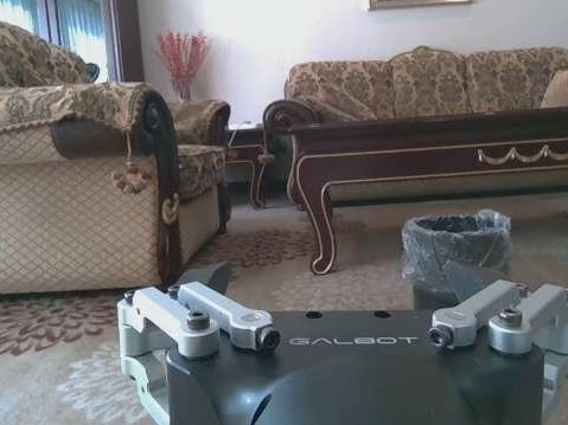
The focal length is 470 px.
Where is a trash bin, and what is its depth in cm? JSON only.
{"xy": [466, 239], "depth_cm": 94.8}
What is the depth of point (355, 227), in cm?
219.8
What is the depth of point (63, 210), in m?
1.364
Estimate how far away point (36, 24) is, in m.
3.148
